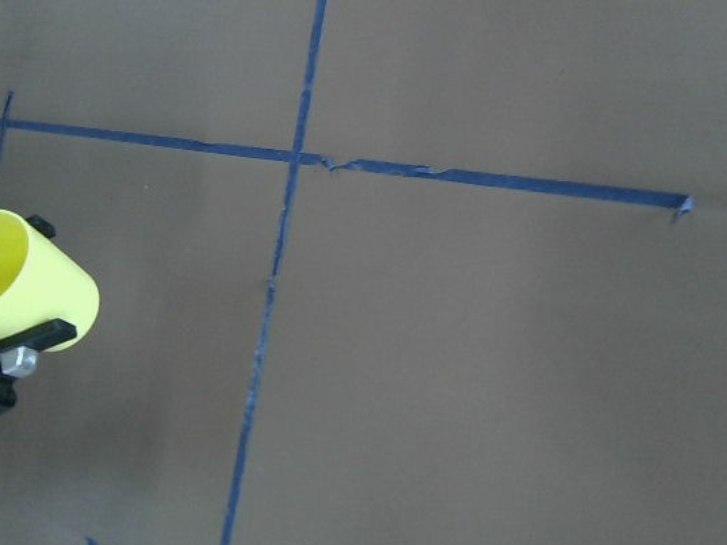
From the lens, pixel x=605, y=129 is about 423 millimeters away.
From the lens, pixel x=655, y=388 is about 401 millimeters away.
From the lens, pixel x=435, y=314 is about 471 millimeters away.
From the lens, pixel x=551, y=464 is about 428 millimeters away.
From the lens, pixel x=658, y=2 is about 412 millimeters away.
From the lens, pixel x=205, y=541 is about 553 millimeters away.
